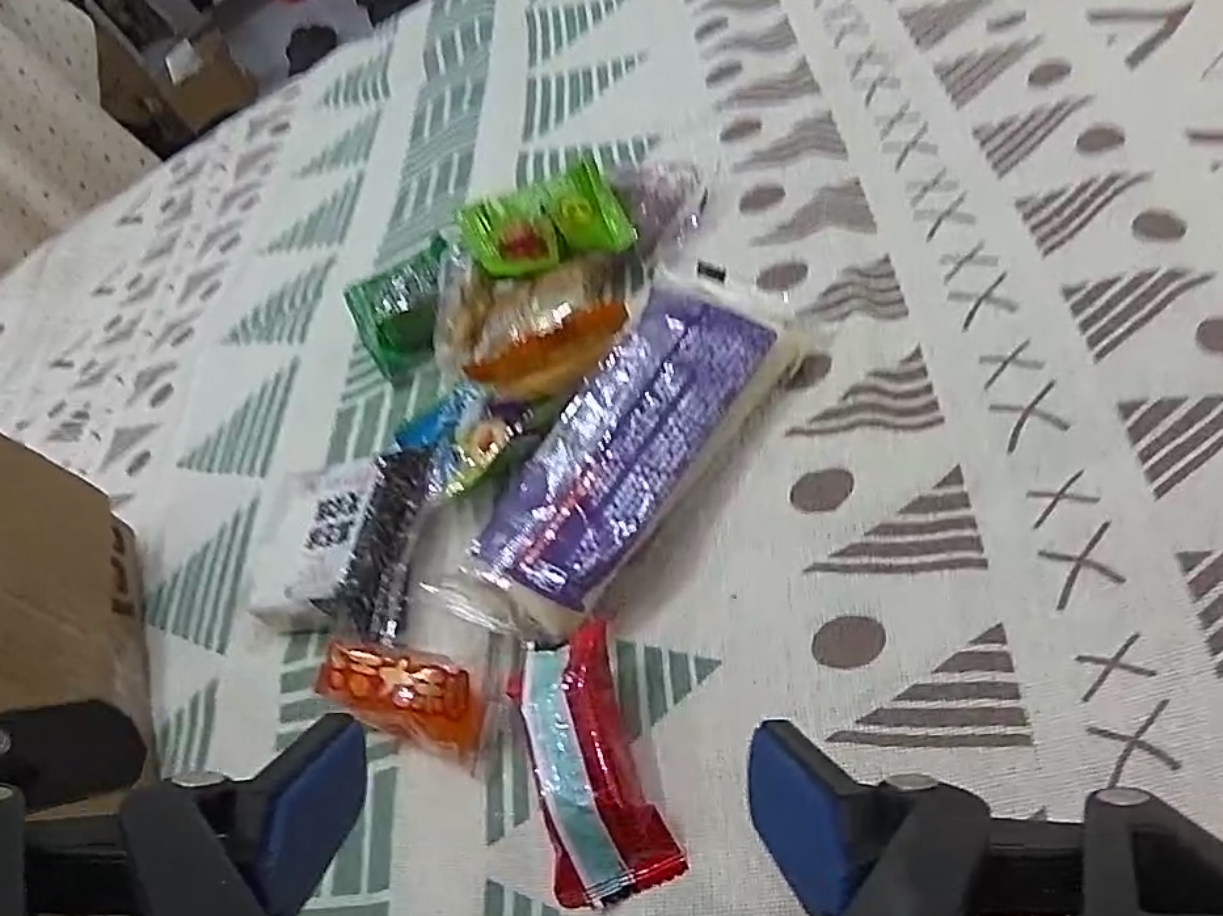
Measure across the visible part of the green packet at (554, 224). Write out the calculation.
True size: about 5.6 cm
Endpoints: (472, 257), (618, 199)
Size in the image = sqrt((618 - 472)^2 + (257 - 199)^2) = 157 px
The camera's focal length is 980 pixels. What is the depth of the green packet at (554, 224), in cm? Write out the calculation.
Depth = focal length * true size / size in the image = 980 * 5.6 / 157 = 35.0 cm
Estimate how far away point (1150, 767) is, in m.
0.170
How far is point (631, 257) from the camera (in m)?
0.339
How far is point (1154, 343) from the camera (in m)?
0.218
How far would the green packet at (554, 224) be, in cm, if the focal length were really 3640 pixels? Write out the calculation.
Depth = focal length * true size / size in the image = 3640 * 5.6 / 157 = 129.8 cm
